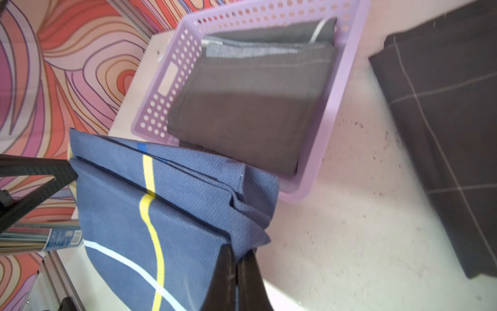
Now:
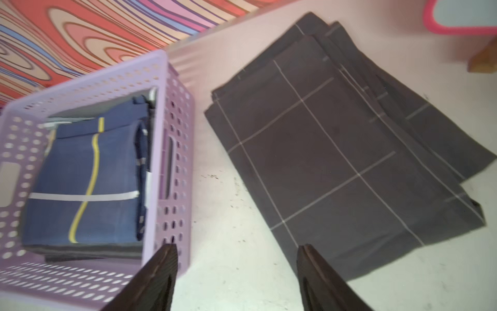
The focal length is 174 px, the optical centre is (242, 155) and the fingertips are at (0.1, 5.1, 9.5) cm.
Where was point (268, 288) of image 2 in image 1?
[401, 247]
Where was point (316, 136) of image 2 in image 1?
out of view
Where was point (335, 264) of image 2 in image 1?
out of view
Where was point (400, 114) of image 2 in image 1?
out of view
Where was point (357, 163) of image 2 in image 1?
out of view
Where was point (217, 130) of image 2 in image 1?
[383, 77]
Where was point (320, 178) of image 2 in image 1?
out of view
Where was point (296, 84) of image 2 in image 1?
out of view
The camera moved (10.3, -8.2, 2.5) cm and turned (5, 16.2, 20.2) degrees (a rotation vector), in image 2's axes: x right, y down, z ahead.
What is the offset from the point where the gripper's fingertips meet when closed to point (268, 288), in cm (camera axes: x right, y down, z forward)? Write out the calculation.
Same point in image 1: (401, 247)
Lens distortion: small
Corrected for the turn = (401, 247) rotated by (-5, -16.2, -20.2) degrees = (351, 202)
Disparity in y = 202 - 288 = -86 px
Pixels from centre = 202 - 155 = 47 px
Depth = (focal length * move down - pixels from centre * move ahead) / disparity = (174 * (-8.2) - 47 * 2.5) / (-86) = (-1426.8 - 117.5) / (-86) = -1544.3 / (-86) = 18.0 cm
Right of the camera ≈ 2.8 cm
Down from the camera ≈ 12.9 cm
From the fingertips = (right, down, depth) - fingertips = (2.8, 12.9, 18.0) - (0.1, 5.1, 9.5) = (2.7, 7.8, 8.5) cm
Between the fingers? no
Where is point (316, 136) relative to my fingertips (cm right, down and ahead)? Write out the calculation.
Same point in image 1: out of view, so can't triangulate
Estimated depth ≈ 19.8 cm
Right of the camera ≈ 8.5 cm
Down from the camera ≈ -2.0 cm
From the fingertips = (right, down, depth) - fingertips = (8.5, -2.0, 19.8) - (0.1, 5.1, 9.5) = (8.4, -7.1, 10.3) cm
Between the fingers? no
